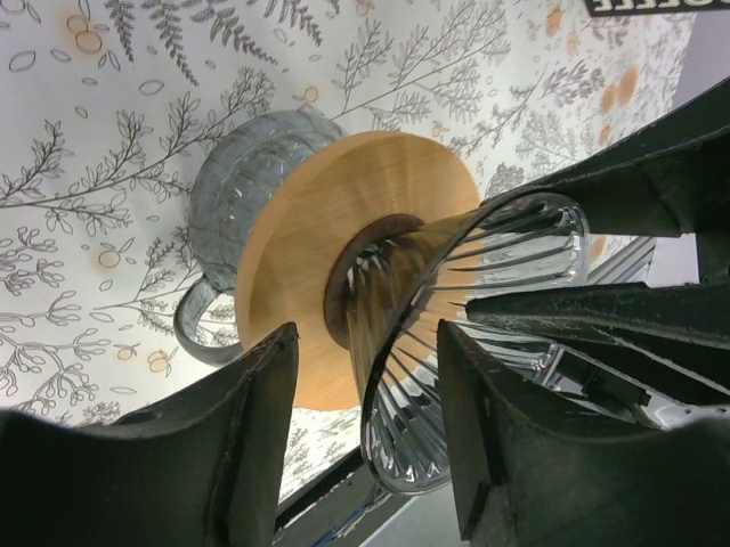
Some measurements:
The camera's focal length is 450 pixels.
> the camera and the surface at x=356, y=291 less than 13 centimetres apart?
nope
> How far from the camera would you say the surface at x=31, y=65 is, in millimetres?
169
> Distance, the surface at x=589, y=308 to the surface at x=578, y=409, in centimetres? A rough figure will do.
5
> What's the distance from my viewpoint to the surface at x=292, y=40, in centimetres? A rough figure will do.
23
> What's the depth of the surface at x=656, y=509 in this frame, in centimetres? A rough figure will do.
4
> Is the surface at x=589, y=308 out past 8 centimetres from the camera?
yep
